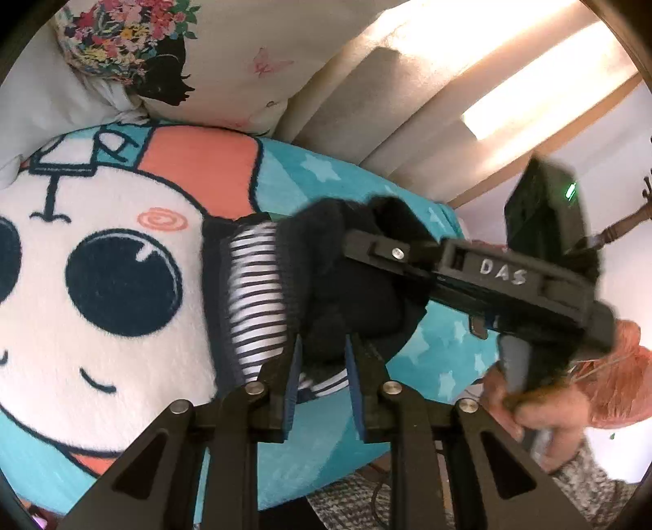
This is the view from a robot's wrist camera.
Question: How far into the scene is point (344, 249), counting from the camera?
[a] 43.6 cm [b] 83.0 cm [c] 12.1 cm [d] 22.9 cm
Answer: [c]

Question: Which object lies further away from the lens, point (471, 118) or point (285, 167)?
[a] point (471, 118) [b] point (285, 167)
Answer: [a]

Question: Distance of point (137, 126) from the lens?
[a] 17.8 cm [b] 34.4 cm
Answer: [a]

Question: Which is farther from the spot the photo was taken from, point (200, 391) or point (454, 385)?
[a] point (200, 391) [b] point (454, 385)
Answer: [b]

